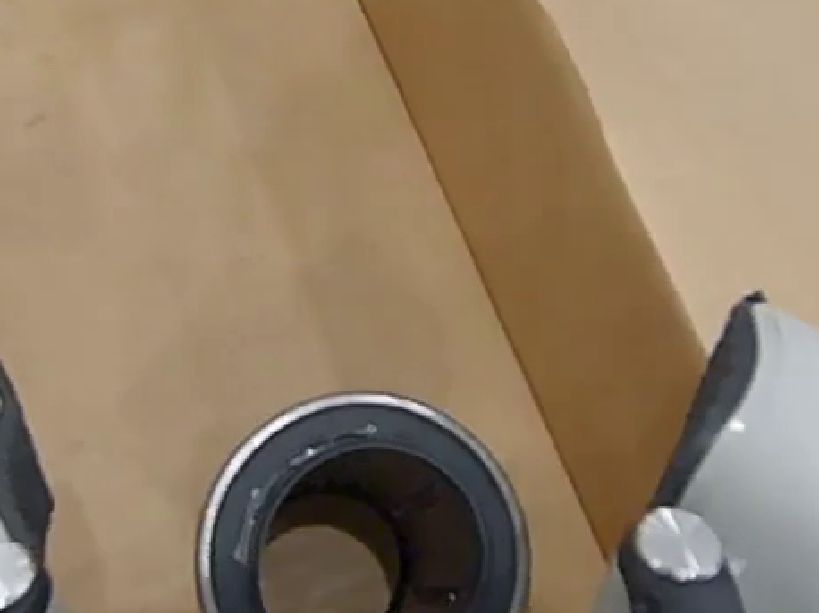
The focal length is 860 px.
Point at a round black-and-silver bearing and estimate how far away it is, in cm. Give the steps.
Pixel: (315, 465)
Edge pixels: (197, 563), (528, 563)
Apparent size = 528 - 197 = 331 px
Actual size: about 5.1 cm
Distance from the camera = focal length * actual size / apparent size = 860 * 5.1 / 331 = 13.3 cm
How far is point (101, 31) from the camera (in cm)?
22.7
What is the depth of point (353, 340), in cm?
21.3
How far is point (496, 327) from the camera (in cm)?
21.8
